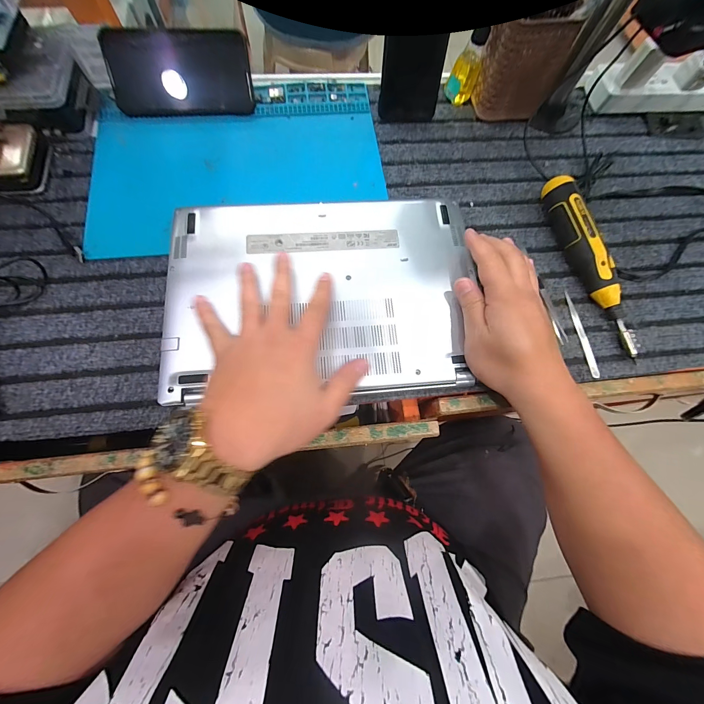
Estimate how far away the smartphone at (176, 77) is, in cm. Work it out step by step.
Edges: (108, 72), (251, 72)
Actual span across the view ≈ 17.3 cm
Span in pixels = 251 - 108 = 143 px
Focal length ≈ 310 px
Distance = focal length * actual span / span in pixels = 310 * 17.3 / 143 = 37.5 cm
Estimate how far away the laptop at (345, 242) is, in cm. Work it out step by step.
Edges: (165, 284), (474, 278)
Actual span across the view ≈ 31.9 cm
Span in pixels = sqrt((474 - 165)^2 + (284 - 278)^2) = 309 px
Distance = focal length * actual span / span in pixels = 310 * 31.9 / 309 = 32.0 cm
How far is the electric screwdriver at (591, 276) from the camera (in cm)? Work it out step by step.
Edges: (549, 179), (636, 357)
Actual span across the view ≈ 22.4 cm
Span in pixels = sqrt((636 - 549)^2 + (357 - 179)^2) = 198 px
Distance = focal length * actual span / span in pixels = 310 * 22.4 / 198 = 35.1 cm
